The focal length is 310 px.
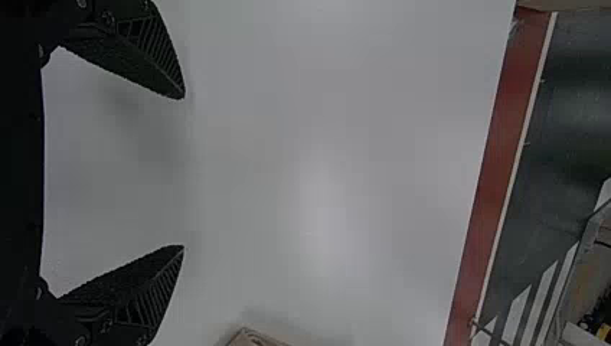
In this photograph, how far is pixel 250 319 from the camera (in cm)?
29.0

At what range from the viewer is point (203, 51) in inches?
7.85

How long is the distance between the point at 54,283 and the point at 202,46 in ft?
0.564

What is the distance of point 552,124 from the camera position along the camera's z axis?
290.7 cm

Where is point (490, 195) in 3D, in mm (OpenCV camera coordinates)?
(1516, 194, 2542)

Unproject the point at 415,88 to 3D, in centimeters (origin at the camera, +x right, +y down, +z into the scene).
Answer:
(11.8, -8.9, 33.3)

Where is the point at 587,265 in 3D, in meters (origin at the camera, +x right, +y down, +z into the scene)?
(5.173, 1.734, 5.681)

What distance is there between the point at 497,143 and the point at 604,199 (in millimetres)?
4816

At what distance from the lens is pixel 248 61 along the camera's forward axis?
21.9cm

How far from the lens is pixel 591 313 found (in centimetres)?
703.1

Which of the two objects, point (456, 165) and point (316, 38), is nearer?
point (316, 38)

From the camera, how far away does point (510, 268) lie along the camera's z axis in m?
3.339

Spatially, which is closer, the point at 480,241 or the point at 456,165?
the point at 456,165

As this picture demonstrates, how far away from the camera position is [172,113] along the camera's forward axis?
0.199 metres

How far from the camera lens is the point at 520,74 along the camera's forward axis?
7.429 feet

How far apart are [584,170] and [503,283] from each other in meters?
2.068

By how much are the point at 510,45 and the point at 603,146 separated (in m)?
3.531

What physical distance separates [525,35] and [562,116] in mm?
1350

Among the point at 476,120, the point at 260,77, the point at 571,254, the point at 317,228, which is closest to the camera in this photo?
the point at 260,77

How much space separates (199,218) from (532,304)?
219.41 inches

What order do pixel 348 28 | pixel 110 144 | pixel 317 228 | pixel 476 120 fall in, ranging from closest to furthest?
pixel 110 144 < pixel 348 28 < pixel 317 228 < pixel 476 120

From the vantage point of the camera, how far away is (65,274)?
0.624 ft

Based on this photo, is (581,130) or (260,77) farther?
(581,130)
